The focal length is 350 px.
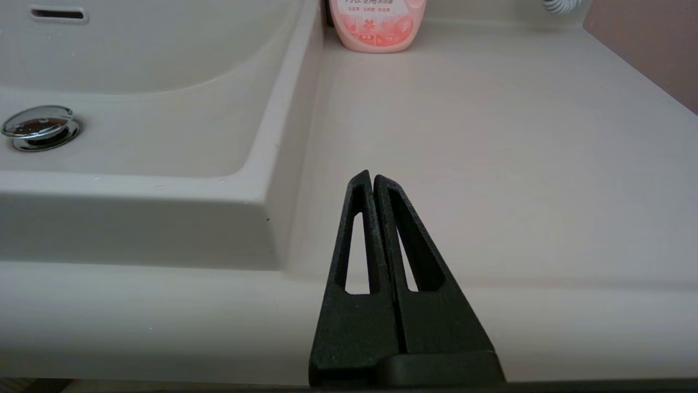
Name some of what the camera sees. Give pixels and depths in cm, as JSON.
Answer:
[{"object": "basin", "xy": [136, 109], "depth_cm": 41.8}]

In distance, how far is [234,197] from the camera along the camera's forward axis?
0.17 meters

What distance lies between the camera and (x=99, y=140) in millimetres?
381

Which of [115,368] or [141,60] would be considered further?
[141,60]

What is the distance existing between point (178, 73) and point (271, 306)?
35.9 centimetres

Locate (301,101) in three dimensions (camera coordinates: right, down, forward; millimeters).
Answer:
(-40, -78, 285)

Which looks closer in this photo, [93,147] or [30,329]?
[30,329]

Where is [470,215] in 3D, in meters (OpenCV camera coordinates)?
(0.085, 0.012, 0.249)

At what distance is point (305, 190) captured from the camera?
263 mm

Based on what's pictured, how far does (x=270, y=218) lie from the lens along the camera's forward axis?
0.601 feet

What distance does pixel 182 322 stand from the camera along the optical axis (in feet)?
0.60

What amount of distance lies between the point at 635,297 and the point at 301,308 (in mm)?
189

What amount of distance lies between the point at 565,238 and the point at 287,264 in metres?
0.19

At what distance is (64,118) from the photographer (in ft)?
1.28

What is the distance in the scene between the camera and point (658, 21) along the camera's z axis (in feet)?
1.71

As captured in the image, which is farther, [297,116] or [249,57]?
[249,57]

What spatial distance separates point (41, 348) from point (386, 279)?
0.20 metres

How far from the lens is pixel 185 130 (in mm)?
375
